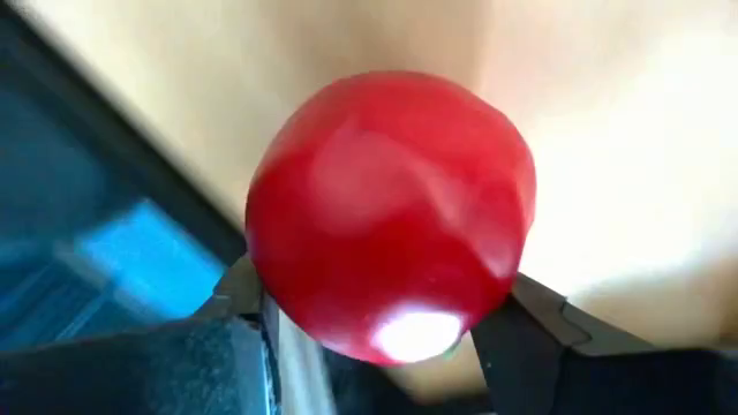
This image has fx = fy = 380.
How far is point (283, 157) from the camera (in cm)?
7.0
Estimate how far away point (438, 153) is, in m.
0.063
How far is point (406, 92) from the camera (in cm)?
6.9
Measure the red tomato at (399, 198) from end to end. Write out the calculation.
Physical span: about 5.8 cm
Edges: (326, 346), (456, 85)
Span in the image = sqrt((456 - 326)^2 + (346 - 85)^2) = 292 px
